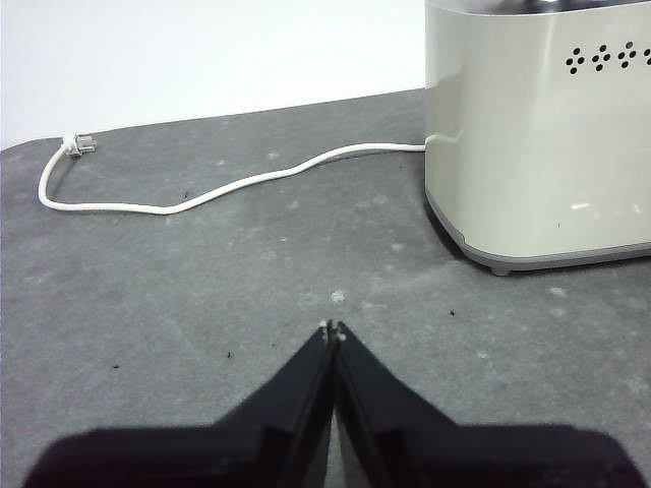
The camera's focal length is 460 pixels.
The estimated distance from point column 631, row 26 to the dark grey counter @ column 203, row 295 is 12 inches.
Measured in 3D, the distance from point column 232, row 180 to point column 296, row 277 is 8 inches.
Of the two, point column 404, row 184 and the dark grey counter @ column 203, row 295, the one nearest the camera is the dark grey counter @ column 203, row 295.
Of point column 528, row 426 and point column 296, row 277, the camera is farther from point column 296, row 277.
